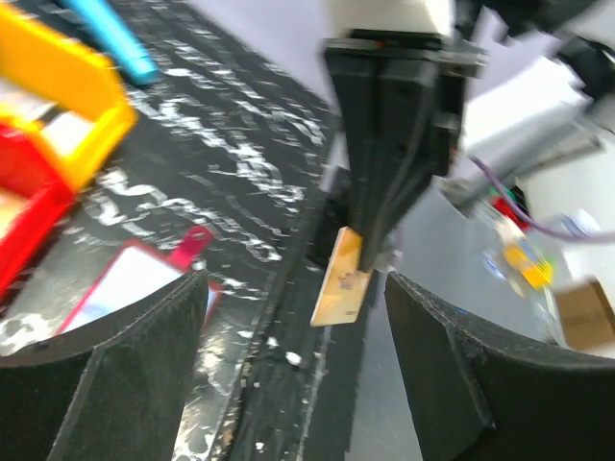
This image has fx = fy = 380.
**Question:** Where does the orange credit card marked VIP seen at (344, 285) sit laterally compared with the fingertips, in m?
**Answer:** The lateral offset of the orange credit card marked VIP seen at (344, 285) from the gripper fingertips is 0.028 m to the right.

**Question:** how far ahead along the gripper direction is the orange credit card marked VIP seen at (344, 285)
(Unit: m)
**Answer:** Along the gripper's pointing direction, the orange credit card marked VIP seen at (344, 285) lies ahead of the fingertips by 0.038 m.

